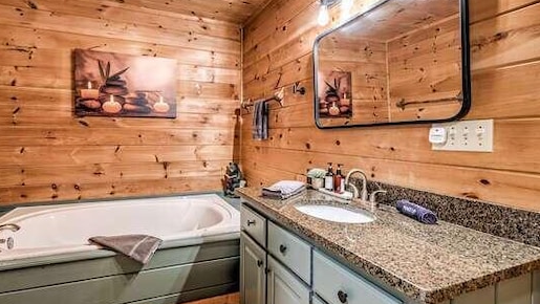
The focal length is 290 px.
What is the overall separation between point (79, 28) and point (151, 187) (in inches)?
62.6

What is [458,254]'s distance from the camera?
90 centimetres

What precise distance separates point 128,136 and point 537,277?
2.86 m

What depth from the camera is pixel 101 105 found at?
258cm

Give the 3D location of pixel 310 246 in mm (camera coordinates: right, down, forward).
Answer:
(154, 365, 1145)

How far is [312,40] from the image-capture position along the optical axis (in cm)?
206

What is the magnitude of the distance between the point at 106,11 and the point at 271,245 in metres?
2.59

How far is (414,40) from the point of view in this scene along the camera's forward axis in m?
1.38

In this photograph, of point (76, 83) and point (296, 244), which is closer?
point (296, 244)

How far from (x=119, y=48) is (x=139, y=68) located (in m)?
0.26

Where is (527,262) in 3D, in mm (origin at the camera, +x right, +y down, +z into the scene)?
(705, 304, 864)

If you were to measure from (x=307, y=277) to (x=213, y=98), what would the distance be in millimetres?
2356

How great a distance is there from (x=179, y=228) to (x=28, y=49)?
2022mm

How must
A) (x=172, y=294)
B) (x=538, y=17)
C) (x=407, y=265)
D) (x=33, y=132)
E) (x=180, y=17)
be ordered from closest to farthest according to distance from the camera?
(x=407, y=265) → (x=538, y=17) → (x=172, y=294) → (x=33, y=132) → (x=180, y=17)

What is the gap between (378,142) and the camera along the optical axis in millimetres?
1575

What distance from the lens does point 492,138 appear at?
1098mm

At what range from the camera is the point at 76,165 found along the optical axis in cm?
255

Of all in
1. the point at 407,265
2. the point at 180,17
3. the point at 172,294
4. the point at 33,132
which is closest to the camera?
the point at 407,265

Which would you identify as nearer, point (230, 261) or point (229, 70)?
point (230, 261)

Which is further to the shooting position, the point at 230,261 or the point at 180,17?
the point at 180,17

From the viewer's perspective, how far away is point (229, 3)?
2701 mm

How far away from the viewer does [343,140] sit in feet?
5.94

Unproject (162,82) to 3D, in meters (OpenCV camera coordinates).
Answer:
(-1.07, -0.69, 2.81)
